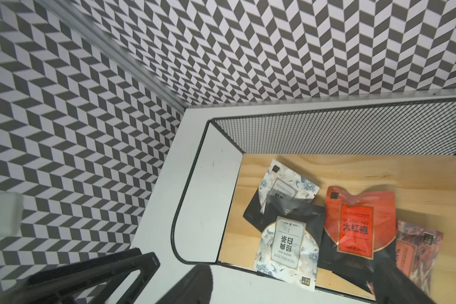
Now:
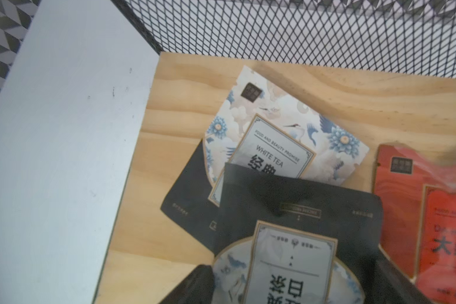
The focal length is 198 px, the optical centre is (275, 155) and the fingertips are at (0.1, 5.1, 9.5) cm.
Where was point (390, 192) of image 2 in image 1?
[329, 206]
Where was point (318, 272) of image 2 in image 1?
[298, 235]
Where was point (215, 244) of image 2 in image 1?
[262, 228]
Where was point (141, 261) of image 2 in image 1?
[236, 236]
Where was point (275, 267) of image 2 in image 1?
[283, 233]
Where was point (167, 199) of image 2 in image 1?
[245, 212]
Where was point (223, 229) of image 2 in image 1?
[265, 222]
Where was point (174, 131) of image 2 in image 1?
[248, 185]
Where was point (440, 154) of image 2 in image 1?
[355, 189]
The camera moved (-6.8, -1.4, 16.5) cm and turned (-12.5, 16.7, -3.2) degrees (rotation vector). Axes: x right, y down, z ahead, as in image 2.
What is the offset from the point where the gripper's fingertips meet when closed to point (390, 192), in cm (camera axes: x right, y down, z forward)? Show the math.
Match in image 1: (329, 206)
Lens distortion: small
Without the rotation = (329, 206) rotated by (12.5, -16.7, 3.2) degrees = (268, 162)
Disparity in x = 268 - 390 = -122 px
Pixels from centre = 268 - 275 = -7 px
Depth = (focal length × move right - pixels from centre × move ahead) / disparity = (198 × (-6.8) - (-7) × 16.5) / (-122) = (-1346.4 - (-115.5)) / (-122) = -1230.9 / (-122) = 10.1 cm
Right of the camera ≈ 5.9 cm
Down from the camera ≈ 1.7 cm
Offset = (right, down, depth) - fingertips = (5.9, 1.7, 10.1) - (0.1, 5.1, 9.5) = (5.8, -3.4, 0.6) cm
If I closed now, would that point be between the fingertips? no
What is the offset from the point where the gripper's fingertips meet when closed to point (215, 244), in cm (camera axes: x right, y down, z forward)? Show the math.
Match in image 1: (262, 228)
Lens distortion: small, but non-square pixels can throw off triangulation
Depth by eye ≈ 10.1 cm
Right of the camera ≈ -3.1 cm
Down from the camera ≈ 4.3 cm
Offset = (right, down, depth) - fingertips = (-3.1, 4.3, 10.1) - (0.1, 5.1, 9.5) = (-3.2, -0.8, 0.6) cm
If I closed now, would that point be between the fingertips? maybe
